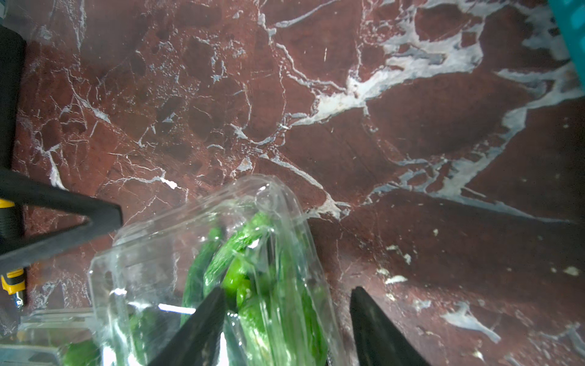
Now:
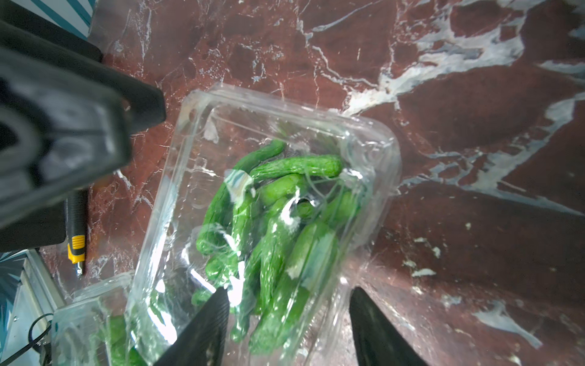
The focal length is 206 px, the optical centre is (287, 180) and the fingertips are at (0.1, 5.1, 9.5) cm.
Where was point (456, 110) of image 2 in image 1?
[422, 116]
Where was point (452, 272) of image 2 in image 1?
[422, 277]
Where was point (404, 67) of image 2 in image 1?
[371, 70]
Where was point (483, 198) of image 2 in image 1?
[449, 204]
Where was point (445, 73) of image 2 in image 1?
[411, 79]
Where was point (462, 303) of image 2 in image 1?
[432, 307]
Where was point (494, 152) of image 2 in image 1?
[457, 159]
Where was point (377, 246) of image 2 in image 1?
[352, 256]
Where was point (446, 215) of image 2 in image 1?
[416, 222]
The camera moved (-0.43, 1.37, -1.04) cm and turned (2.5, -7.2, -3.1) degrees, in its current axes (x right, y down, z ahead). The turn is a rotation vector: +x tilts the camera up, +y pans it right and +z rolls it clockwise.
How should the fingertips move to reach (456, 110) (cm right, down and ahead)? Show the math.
Match in image 1: (422, 116)
Lens distortion: small
With the camera's turn undone = (422, 116) rotated by (-2.5, 7.2, 3.1) degrees = (464, 129)
Disparity in y = 129 − 110 = 19 px
Pixels from centre = 129 − 180 = -51 px
Depth = (focal length × move down − pixels from centre × move ahead) ÷ disparity = (206 × 1.37 − (-51) × (-1.04)) ÷ 19 = (282.22 − 53.04) ÷ 19 = 229.18 ÷ 19 = 12.1 cm
Right of the camera ≈ 10.0 cm
Down from the camera ≈ -3.8 cm
Offset = (right, down, depth) − fingertips = (10.0, -3.8, 12.1) − (0.1, 5.1, 9.5) = (9.9, -8.9, 2.6) cm
Between the fingers? no
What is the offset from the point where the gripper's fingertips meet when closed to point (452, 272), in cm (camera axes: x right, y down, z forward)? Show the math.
Match in image 1: (422, 277)
Lens distortion: small
With the camera's turn undone = (422, 277) rotated by (-2.5, 7.2, 3.1) degrees = (460, 307)
Disparity in y = 307 − 272 = 35 px
Pixels from centre = 307 − 180 = 127 px
Depth = (focal length × move down − pixels from centre × move ahead) ÷ disparity = (206 × 1.37 − 127 × (-1.04)) ÷ 35 = (282.22 − (-132.08)) ÷ 35 = 414.3 ÷ 35 = 11.8 cm
Right of the camera ≈ 9.5 cm
Down from the camera ≈ 4.9 cm
Offset = (right, down, depth) − fingertips = (9.5, 4.9, 11.8) − (0.1, 5.1, 9.5) = (9.4, -0.2, 2.3) cm
Between the fingers? no
